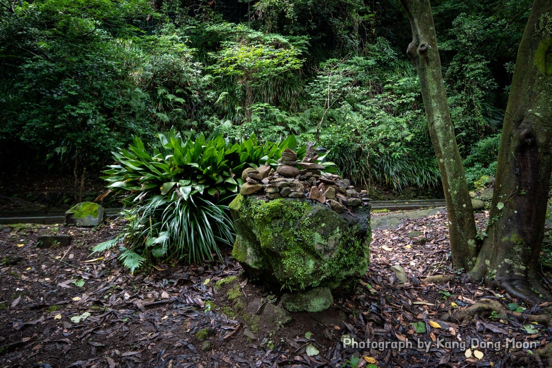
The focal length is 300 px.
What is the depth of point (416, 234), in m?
4.211
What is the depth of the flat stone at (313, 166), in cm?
265.8
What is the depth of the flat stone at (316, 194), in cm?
239.0
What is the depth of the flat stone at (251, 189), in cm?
255.1
